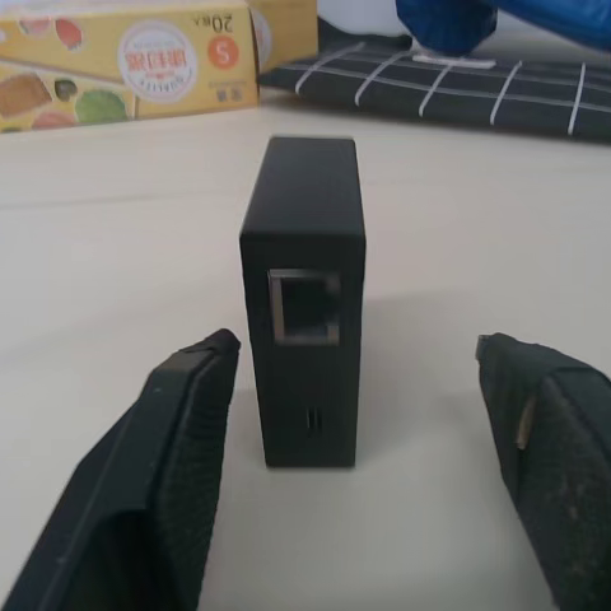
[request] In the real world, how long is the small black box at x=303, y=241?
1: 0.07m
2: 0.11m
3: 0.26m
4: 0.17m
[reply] 1: 0.07m
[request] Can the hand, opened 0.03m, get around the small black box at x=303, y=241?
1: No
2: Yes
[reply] 2: Yes
